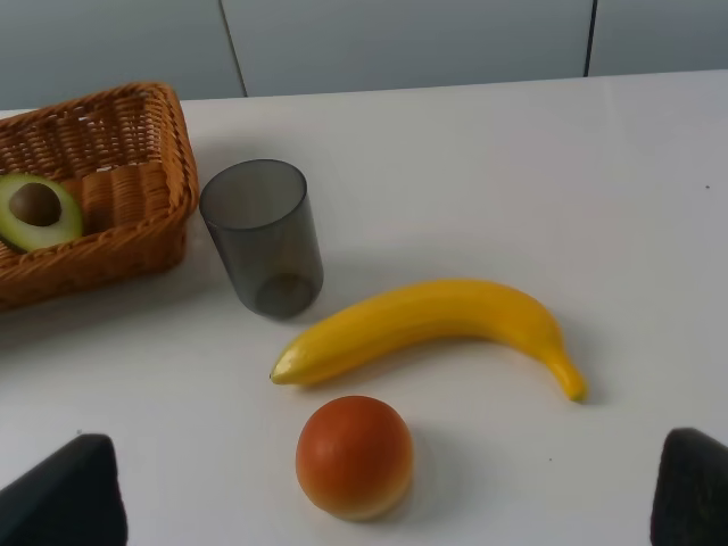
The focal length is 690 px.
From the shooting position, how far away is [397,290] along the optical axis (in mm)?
459

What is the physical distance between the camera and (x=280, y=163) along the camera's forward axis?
453 millimetres

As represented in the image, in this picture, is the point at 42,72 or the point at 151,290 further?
the point at 42,72

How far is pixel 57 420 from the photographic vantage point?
17.89 inches

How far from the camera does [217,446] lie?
43.2 centimetres

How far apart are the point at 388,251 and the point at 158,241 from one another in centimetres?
16.8

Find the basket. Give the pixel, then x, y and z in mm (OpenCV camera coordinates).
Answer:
(107, 187), at (-222, -75, 598)

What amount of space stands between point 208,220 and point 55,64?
0.468 m

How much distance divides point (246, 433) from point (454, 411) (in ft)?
0.430

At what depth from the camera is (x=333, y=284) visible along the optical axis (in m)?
0.513

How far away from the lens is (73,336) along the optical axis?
0.501 m

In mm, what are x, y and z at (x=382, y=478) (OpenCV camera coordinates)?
(8, 106, 364)

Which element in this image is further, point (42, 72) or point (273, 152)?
point (42, 72)

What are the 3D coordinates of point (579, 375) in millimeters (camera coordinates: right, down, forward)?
(130, 62, 425)

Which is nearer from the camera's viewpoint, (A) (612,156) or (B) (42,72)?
(A) (612,156)

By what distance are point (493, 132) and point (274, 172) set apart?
241 mm

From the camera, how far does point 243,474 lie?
418mm

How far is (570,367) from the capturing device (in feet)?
1.401
